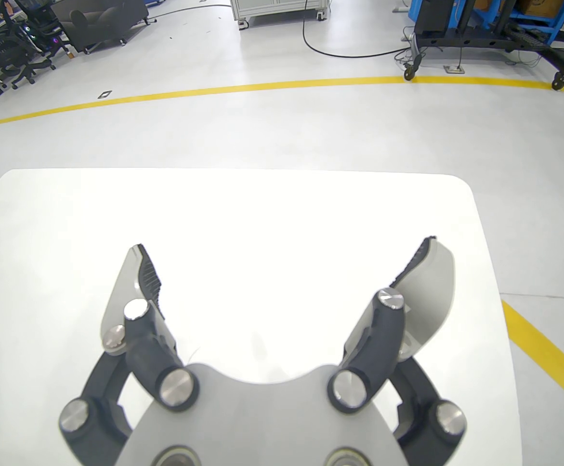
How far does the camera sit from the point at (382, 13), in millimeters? 2147 mm
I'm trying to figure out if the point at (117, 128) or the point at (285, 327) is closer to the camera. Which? the point at (285, 327)
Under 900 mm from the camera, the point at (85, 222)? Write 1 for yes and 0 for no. 1
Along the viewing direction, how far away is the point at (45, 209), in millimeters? 418 mm
